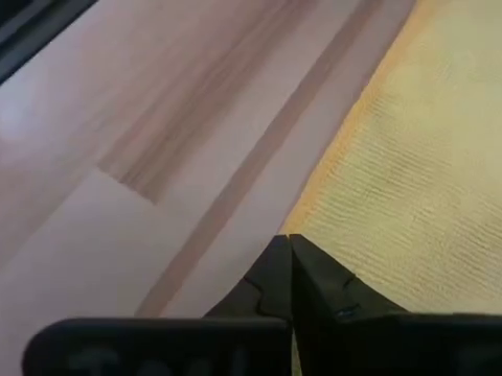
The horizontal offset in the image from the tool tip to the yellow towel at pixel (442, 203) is 5.7 centimetres to the right.
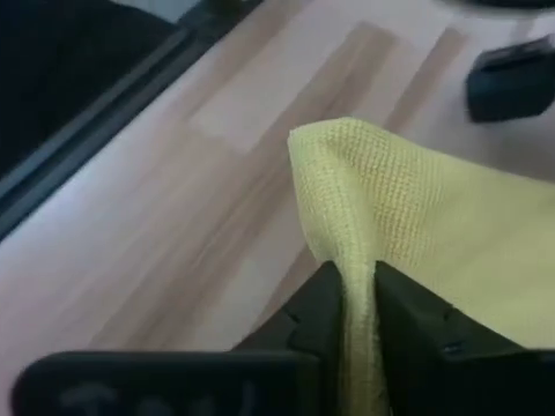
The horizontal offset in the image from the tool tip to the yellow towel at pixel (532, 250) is 7.2 centimetres to the right.
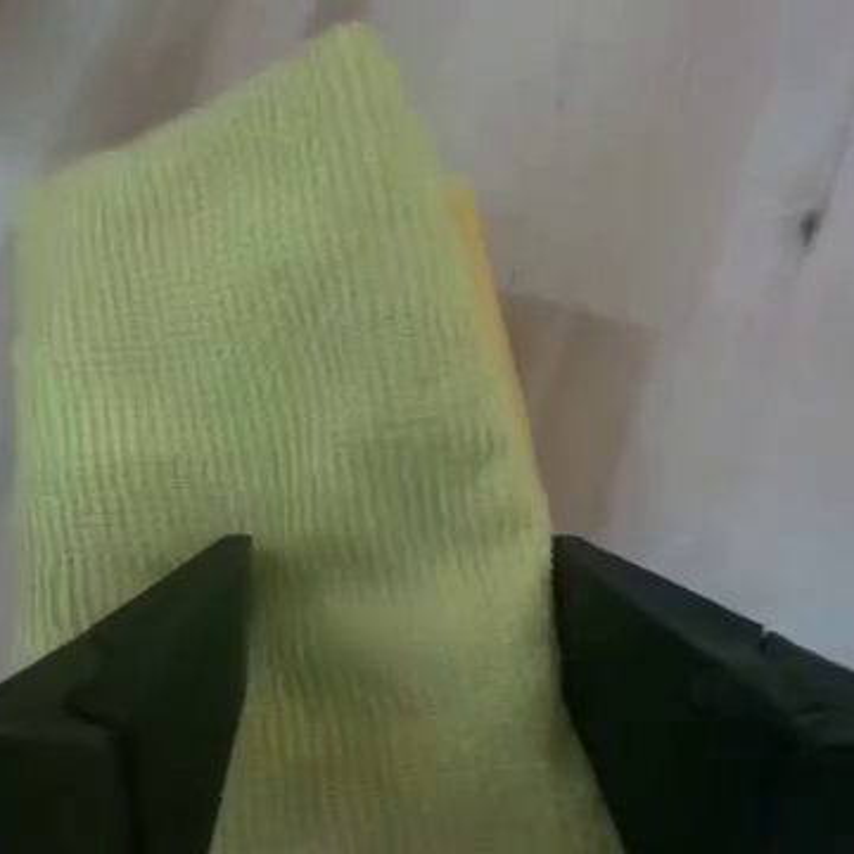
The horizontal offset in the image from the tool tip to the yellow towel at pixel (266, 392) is 1.9 centimetres to the left.
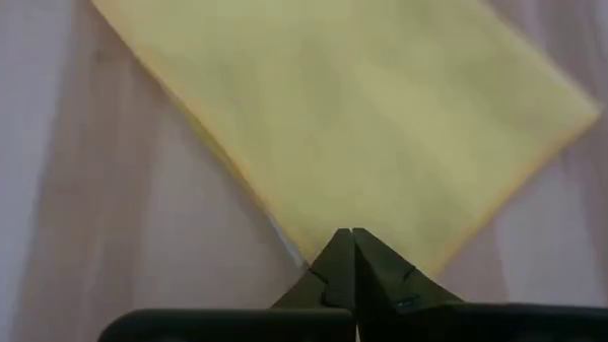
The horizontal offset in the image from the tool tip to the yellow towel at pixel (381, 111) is 1.8 centimetres to the right.
